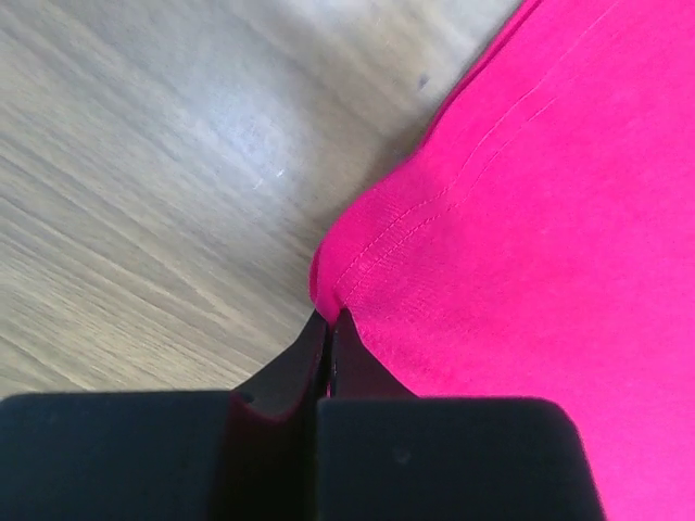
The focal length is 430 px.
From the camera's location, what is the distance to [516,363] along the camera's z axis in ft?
0.545

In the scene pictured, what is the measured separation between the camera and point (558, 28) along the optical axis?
0.368ft

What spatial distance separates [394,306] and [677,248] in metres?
0.097

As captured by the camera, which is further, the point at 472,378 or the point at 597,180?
the point at 472,378

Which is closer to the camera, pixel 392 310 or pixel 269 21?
pixel 269 21

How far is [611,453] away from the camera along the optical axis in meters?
0.189

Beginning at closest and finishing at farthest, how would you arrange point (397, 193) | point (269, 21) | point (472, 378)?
point (269, 21) < point (397, 193) < point (472, 378)

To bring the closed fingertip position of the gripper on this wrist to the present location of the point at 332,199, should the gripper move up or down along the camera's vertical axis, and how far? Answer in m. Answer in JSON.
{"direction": "up", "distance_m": 0.038}

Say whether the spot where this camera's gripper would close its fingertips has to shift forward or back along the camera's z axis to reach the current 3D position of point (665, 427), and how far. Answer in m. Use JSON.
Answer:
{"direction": "forward", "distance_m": 0.031}

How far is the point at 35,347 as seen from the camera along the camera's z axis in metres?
0.170

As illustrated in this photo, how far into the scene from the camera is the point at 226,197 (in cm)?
13.7

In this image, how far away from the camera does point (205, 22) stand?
114 mm

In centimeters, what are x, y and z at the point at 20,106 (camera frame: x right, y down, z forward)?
(-9.9, -4.8, 12.6)

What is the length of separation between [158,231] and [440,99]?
10.1 cm

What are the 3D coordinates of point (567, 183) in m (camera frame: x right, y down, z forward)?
(0.068, -0.026, 0.131)

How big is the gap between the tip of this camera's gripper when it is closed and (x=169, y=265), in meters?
0.061

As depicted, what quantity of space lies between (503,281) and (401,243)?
0.130 feet

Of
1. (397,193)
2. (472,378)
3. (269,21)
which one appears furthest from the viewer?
(472,378)

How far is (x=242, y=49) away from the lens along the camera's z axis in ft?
0.383

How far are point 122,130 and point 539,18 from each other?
0.404 feet

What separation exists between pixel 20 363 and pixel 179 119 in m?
0.130

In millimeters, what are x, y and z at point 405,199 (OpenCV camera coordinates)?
(17, -21, 134)

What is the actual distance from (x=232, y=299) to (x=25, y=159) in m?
0.079

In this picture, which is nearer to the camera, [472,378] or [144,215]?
[144,215]

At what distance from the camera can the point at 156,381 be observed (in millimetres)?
177

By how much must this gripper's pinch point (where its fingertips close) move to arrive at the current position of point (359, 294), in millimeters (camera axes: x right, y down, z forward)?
(9, -6, 0)

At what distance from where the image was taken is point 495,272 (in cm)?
14.7
